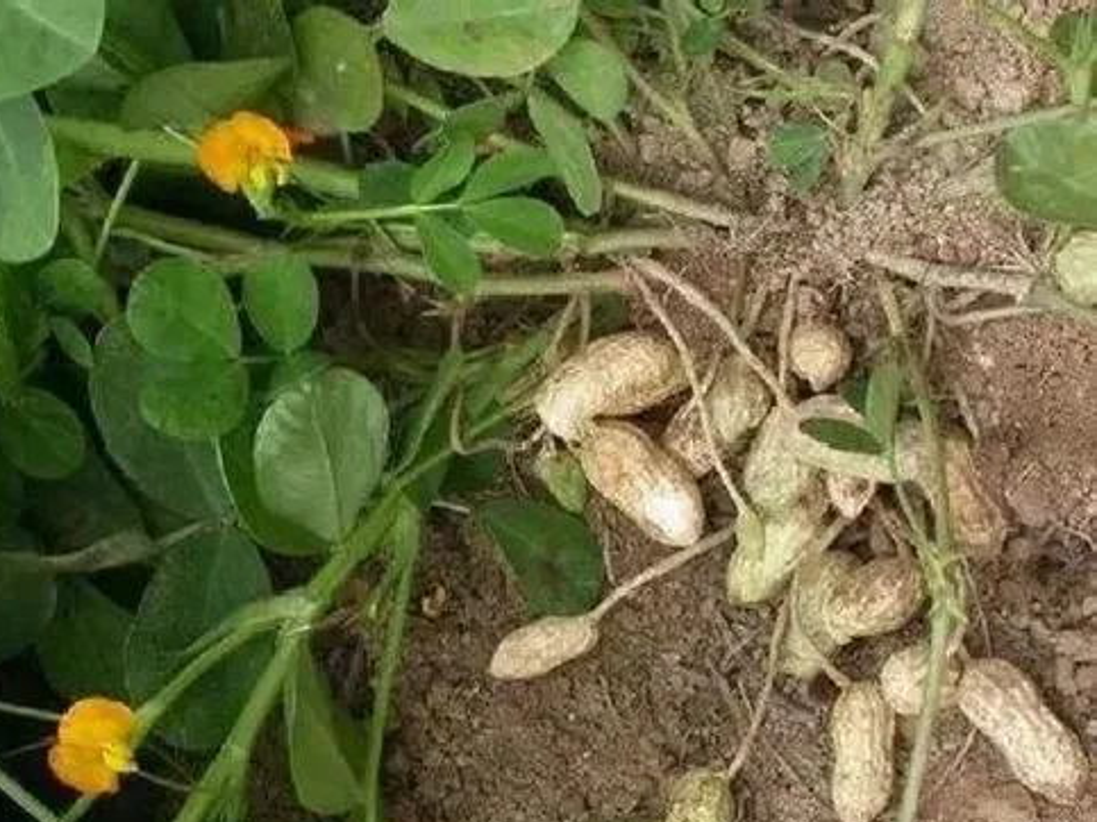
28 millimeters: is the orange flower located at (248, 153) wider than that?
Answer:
no
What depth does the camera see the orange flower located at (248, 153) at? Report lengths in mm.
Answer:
721
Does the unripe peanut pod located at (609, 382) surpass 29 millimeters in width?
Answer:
no
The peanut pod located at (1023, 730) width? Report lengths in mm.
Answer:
12
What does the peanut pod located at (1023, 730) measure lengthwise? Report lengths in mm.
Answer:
34
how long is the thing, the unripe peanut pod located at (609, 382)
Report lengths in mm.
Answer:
30
